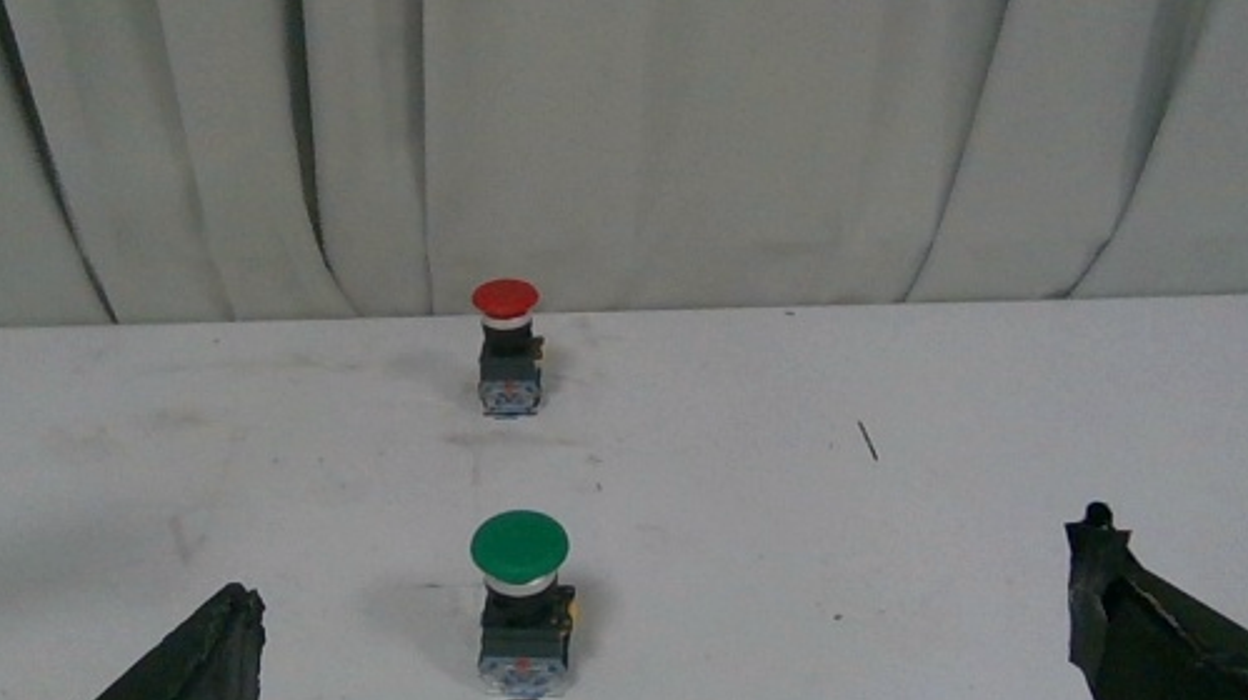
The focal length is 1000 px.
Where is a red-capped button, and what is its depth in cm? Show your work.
Position in the image: (508, 296)
Endpoints: (473, 298), (538, 298)
Span in pixels = 538 − 473 = 65 px
Real span ≈ 3.7 cm
Distance from the camera = focal length × real span / span in pixels = 1000 × 3.7 / 65 = 56.9 cm
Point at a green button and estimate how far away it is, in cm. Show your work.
Position in the image: (521, 546)
Endpoints: (471, 547), (568, 547)
Span in pixels = 568 − 471 = 97 px
Real span ≈ 3.8 cm
Distance from the camera = focal length × real span / span in pixels = 1000 × 3.8 / 97 = 39.2 cm
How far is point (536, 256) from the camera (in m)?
0.680
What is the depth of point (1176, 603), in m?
0.088
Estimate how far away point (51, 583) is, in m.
0.489
